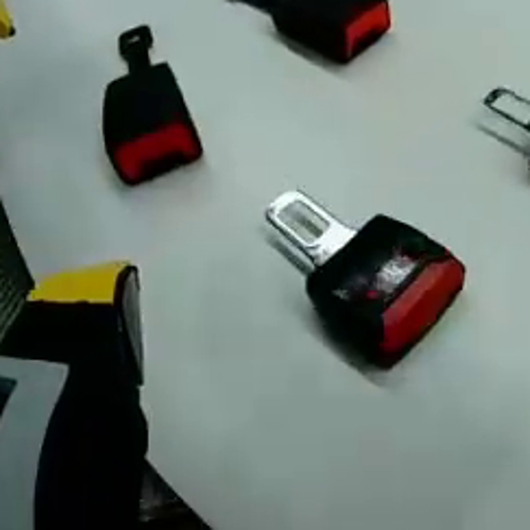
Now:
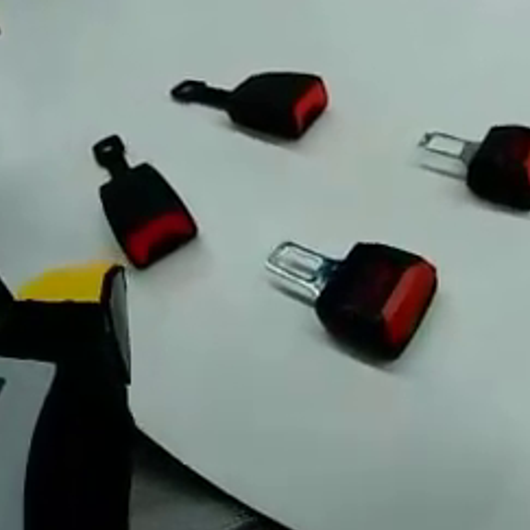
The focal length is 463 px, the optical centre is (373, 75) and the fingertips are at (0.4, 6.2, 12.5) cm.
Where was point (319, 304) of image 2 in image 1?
[313, 281]
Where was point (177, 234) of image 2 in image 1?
[179, 153]
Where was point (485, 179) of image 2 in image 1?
out of view
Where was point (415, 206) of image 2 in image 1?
[462, 176]
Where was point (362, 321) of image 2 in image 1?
[358, 318]
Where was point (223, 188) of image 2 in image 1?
[248, 106]
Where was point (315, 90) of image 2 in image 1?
[376, 10]
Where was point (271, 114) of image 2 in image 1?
[321, 30]
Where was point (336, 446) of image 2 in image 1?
[300, 449]
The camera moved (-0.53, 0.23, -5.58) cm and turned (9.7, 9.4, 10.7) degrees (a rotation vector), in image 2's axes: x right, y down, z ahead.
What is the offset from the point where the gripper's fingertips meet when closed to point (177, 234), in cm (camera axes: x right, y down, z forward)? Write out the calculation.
In image 1: (179, 153)
Lens distortion: too large to triangulate
Depth ≈ 25.5 cm
Right of the camera ≈ -12.0 cm
Down from the camera ≈ 9.8 cm
From the fingertips = (right, down, depth) - fingertips = (-12.0, 9.8, 25.5) - (0.4, 6.2, 12.5) = (-12.4, 3.6, 13.0) cm
Is that point where the fingertips would close? no
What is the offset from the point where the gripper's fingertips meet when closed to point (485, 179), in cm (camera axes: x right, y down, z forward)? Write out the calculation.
In image 1: out of view, so can't triangulate
Depth ≈ 27.2 cm
Right of the camera ≈ 6.9 cm
Down from the camera ≈ 6.4 cm
From the fingertips = (right, down, depth) - fingertips = (6.9, 6.4, 27.2) - (0.4, 6.2, 12.5) = (6.5, 0.2, 14.7) cm
Is that point where the fingertips would close? no
